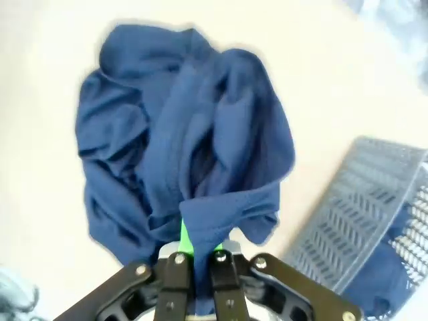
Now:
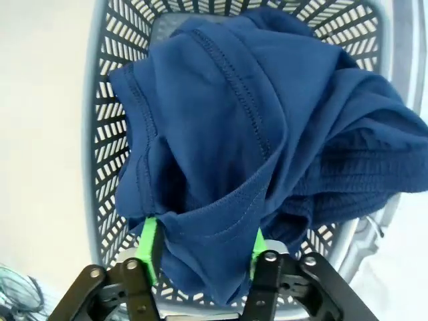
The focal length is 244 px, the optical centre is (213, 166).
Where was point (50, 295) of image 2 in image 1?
[51, 302]
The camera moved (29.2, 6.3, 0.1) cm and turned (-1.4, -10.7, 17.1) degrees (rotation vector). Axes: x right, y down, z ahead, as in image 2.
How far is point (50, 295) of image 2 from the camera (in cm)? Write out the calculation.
Match in image 1: (51, 302)
Lens distortion: too large to triangulate
Depth ~ 57.1 cm
